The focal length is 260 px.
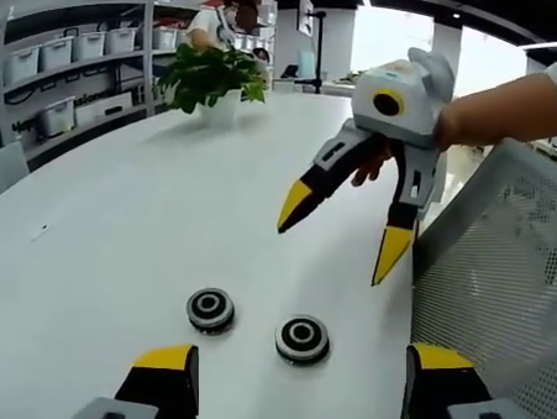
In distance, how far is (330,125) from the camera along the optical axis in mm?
861

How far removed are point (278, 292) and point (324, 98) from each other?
61.33 inches

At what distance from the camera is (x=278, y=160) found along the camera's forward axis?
0.559 metres

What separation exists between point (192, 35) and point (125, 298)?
1.514 metres

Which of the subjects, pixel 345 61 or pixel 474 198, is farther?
pixel 345 61

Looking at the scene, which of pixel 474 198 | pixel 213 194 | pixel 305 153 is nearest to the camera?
pixel 474 198

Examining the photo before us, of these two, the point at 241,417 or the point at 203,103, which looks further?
the point at 203,103

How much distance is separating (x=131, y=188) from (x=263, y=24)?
437.7 cm

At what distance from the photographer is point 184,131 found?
0.821 meters

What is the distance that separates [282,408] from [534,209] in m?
0.280

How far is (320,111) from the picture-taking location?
1.105m

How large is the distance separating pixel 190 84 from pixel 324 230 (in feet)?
2.221

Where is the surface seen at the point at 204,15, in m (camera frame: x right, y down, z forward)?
(-0.491, -1.174, 1.222)

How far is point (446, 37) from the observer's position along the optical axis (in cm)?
362.9

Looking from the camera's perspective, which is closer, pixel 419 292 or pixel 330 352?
pixel 330 352

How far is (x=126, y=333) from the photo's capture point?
0.197 metres

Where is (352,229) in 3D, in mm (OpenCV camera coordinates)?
(98, 26, 339)

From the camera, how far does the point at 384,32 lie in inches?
163.22

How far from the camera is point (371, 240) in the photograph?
0.318 metres

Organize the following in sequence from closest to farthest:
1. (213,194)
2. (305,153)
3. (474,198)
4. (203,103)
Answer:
(474,198)
(213,194)
(305,153)
(203,103)

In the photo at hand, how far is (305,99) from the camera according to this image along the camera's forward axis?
1470mm

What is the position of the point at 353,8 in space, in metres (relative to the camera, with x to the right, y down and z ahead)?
(1.386, -4.300, 4.145)

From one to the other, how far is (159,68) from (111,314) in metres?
3.314
